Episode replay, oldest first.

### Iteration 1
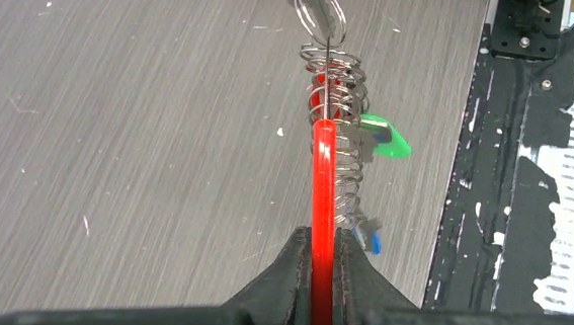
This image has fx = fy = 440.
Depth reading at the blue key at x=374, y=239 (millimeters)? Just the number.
422

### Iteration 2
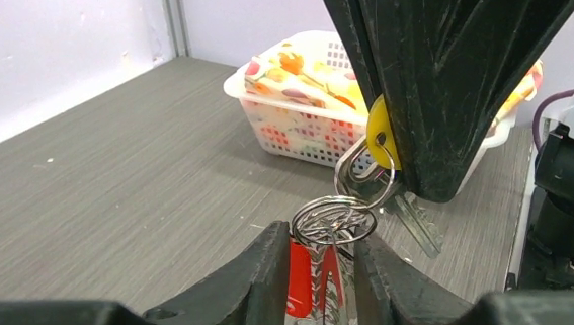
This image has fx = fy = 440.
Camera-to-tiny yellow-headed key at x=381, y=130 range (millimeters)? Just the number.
109

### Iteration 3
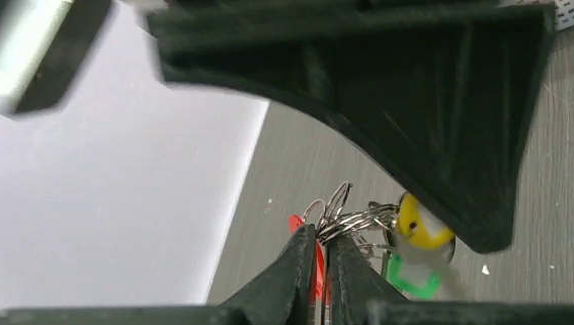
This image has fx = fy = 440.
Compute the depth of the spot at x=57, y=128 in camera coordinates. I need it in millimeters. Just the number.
711
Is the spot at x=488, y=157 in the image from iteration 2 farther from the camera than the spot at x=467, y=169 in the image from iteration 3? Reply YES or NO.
YES
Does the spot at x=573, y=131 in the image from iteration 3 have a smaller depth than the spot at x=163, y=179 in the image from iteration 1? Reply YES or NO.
YES

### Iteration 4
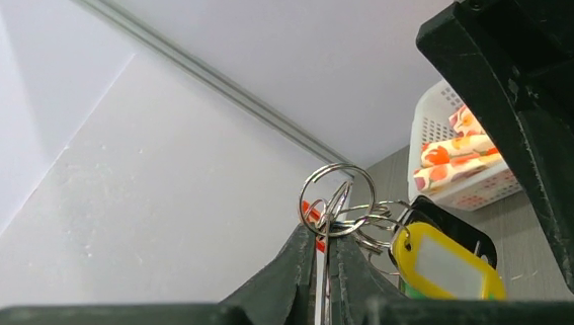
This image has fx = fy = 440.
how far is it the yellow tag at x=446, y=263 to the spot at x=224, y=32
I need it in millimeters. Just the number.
845
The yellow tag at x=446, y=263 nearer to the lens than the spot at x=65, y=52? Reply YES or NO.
YES
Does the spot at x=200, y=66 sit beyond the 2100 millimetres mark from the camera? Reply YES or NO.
NO
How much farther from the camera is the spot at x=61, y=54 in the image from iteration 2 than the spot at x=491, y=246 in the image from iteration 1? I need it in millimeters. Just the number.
365
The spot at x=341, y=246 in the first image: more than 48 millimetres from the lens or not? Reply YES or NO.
YES

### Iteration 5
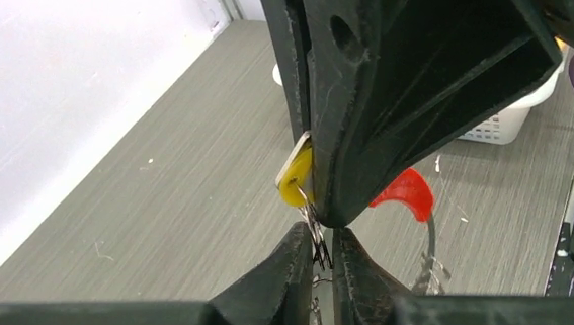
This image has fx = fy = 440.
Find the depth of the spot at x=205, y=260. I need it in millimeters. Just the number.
561
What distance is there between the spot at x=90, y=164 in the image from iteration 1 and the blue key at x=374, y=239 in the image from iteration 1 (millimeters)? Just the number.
347
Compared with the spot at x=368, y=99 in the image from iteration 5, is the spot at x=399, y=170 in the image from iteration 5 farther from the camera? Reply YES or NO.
YES
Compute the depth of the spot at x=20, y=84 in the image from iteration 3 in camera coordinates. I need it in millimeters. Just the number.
119
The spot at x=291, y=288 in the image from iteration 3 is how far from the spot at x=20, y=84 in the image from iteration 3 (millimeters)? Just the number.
88
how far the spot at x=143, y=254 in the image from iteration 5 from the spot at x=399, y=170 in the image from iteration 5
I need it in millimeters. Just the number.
541
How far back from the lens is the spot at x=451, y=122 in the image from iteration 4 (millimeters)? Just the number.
783
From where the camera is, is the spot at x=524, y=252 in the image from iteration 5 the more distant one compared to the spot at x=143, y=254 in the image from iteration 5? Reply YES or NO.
NO
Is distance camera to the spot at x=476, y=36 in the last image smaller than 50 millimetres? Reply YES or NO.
NO
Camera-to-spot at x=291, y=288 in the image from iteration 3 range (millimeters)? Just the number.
87
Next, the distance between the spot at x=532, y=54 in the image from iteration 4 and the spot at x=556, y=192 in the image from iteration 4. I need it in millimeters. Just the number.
57
